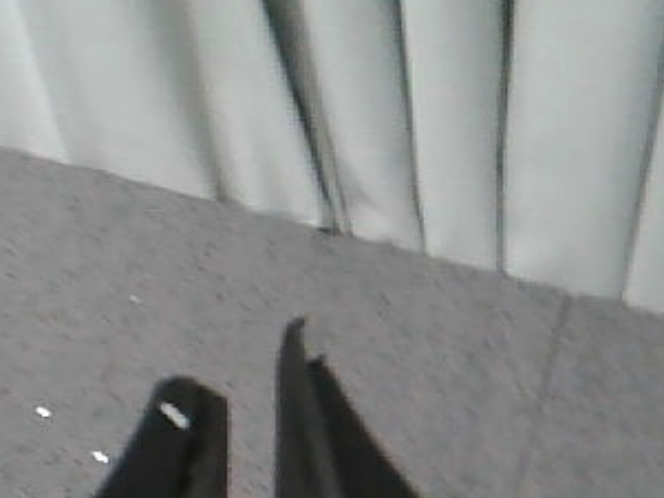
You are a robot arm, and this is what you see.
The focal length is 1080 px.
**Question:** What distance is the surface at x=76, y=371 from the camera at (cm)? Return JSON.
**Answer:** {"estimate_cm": 62.2}

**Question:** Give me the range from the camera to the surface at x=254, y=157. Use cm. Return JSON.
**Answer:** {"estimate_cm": 69.5}

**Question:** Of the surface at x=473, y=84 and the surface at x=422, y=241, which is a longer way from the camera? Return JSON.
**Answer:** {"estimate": "surface at x=422, y=241"}

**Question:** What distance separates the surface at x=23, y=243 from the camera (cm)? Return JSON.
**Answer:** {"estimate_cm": 70.1}

